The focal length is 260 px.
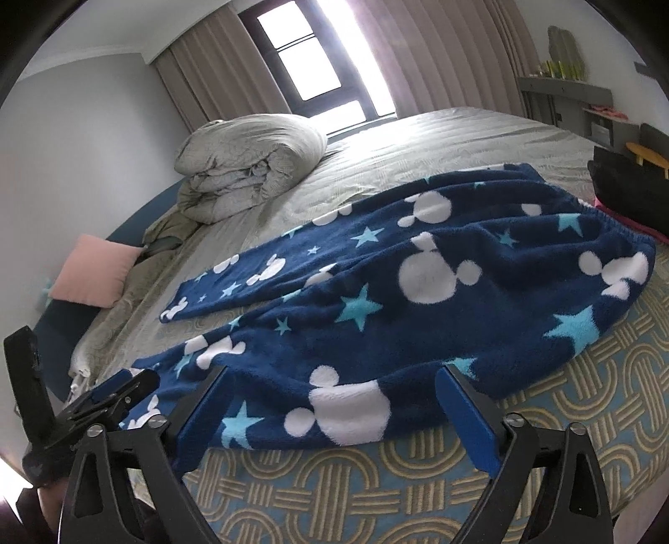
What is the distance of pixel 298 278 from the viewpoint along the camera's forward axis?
356 millimetres

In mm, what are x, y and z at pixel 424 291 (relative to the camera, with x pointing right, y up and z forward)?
(85, 2, 237)

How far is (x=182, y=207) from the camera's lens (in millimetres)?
1000

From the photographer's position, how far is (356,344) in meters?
0.231

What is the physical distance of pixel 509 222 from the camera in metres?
0.228

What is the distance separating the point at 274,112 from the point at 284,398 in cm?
223.7

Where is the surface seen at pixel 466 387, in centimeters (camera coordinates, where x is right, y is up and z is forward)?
(5.1, -3.7, 8.7)

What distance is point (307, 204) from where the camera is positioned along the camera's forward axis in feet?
2.115

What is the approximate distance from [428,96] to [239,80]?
1.553 meters

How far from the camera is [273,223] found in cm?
64.9

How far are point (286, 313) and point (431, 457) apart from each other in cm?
22.0

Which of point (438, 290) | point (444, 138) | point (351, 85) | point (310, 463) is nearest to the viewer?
point (310, 463)

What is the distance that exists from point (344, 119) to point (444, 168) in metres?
1.890

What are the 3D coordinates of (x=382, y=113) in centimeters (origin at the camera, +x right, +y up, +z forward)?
(40.6, 153.7, 180.7)

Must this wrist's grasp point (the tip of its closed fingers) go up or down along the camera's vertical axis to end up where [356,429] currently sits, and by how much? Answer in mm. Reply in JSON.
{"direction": "down", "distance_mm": 58}

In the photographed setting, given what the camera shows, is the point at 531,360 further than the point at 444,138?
No

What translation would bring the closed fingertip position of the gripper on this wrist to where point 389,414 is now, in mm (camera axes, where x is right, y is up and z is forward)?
(35, -46, 30)

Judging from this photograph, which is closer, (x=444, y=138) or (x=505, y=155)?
(x=505, y=155)

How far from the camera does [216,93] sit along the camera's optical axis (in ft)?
5.177

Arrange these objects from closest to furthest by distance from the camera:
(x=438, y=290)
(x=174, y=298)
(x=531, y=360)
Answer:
(x=531, y=360) → (x=438, y=290) → (x=174, y=298)

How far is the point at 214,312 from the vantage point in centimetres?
43.4

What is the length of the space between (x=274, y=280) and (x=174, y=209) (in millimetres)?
1048

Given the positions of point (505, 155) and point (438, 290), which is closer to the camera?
point (438, 290)

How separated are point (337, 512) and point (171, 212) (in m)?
1.331

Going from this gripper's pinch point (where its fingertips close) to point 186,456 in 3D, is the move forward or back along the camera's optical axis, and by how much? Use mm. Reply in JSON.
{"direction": "back", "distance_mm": 69}

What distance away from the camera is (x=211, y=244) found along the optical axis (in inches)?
30.46

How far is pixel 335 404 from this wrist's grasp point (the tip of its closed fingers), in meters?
0.067
